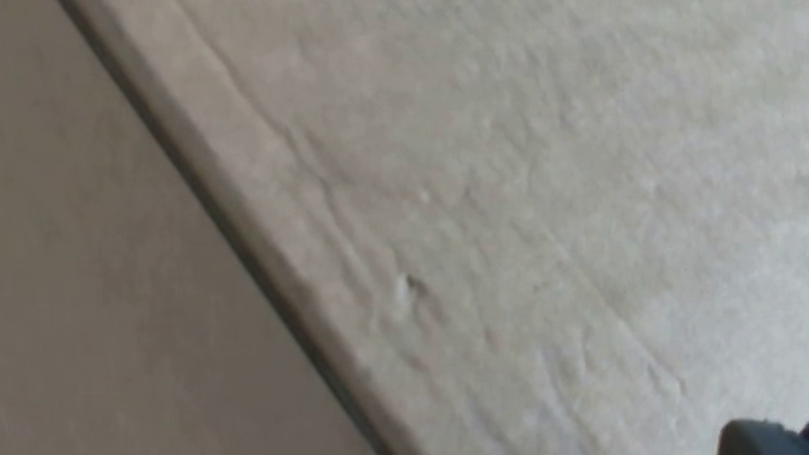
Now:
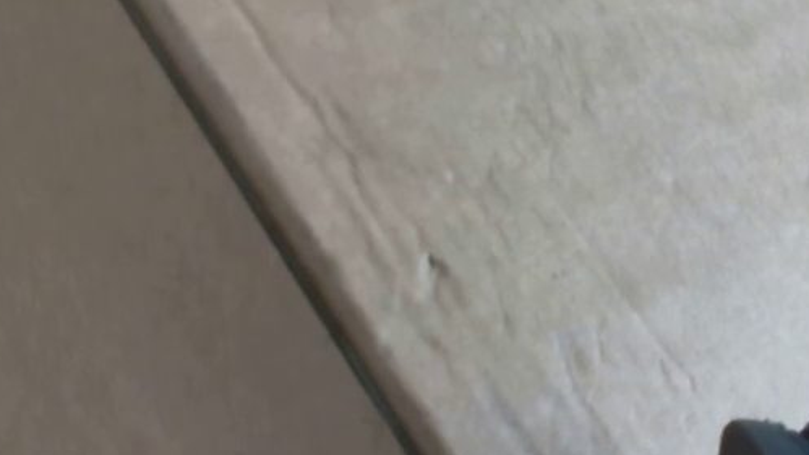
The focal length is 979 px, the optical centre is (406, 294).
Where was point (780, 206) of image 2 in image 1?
[769, 205]
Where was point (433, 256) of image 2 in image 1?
[411, 276]
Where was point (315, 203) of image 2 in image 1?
[289, 231]
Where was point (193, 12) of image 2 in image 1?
[162, 53]
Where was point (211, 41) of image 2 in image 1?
[181, 80]
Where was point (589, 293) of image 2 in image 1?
[572, 304]
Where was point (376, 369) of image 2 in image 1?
[357, 392]
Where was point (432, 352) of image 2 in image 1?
[412, 371]
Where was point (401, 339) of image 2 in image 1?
[380, 360]
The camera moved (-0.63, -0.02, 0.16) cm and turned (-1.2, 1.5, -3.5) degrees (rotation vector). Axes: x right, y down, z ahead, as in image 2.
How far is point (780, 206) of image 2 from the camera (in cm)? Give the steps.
In image 1: (769, 205)
Lens distortion: small
With the camera's turn undone = (769, 205) rotated by (1.2, -1.5, 3.5) degrees = (746, 207)
Disparity in x = 746 − 780 = -34 px
Pixels from centre = 746 − 406 = 340 px
Depth = (focal length × move right − pixels from centre × move ahead) ÷ disparity = (979 × (-0.63) − 340 × 0.16) ÷ (-34) = (-616.77 − 54.4) ÷ (-34) = -671.17 ÷ (-34) = 19.7 cm
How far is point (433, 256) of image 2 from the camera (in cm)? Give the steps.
In image 1: (411, 276)
Lens distortion: small
With the camera's turn undone = (411, 276) rotated by (1.2, -1.5, 3.5) degrees = (387, 255)
Disparity in x = 387 − 433 = -46 px
Pixels from centre = 387 − 406 = -19 px
Depth = (focal length × move right − pixels from centre × move ahead) ÷ disparity = (979 × (-0.63) − (-19) × 0.16) ÷ (-46) = (-616.77 − (-3.04)) ÷ (-46) = -613.73 ÷ (-46) = 13.3 cm
